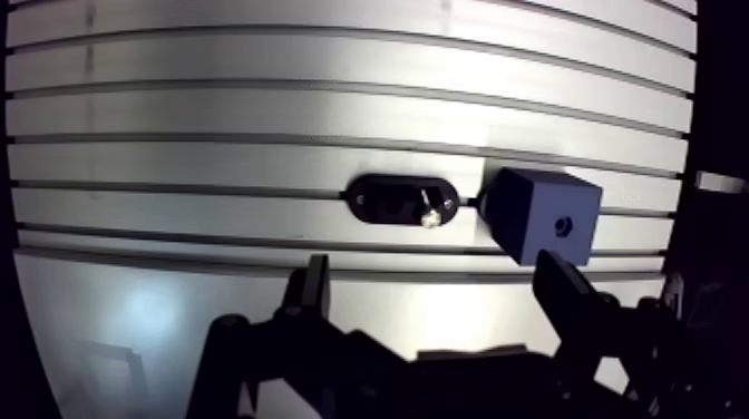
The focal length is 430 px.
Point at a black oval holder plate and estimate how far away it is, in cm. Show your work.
Pixel: (383, 196)
Edge pixels: (343, 197), (458, 203)
Size in pixels = √((458 - 343)² + (203 - 197)²) = 115 px
True size ≈ 10.8 cm
Depth = focal length · true size / size in pixels = 430 · 10.8 / 115 = 40.4 cm
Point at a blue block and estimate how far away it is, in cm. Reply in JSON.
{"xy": [540, 205], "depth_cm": 34.0}
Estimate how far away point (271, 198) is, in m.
0.395
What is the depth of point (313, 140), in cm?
38.8
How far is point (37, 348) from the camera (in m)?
0.429
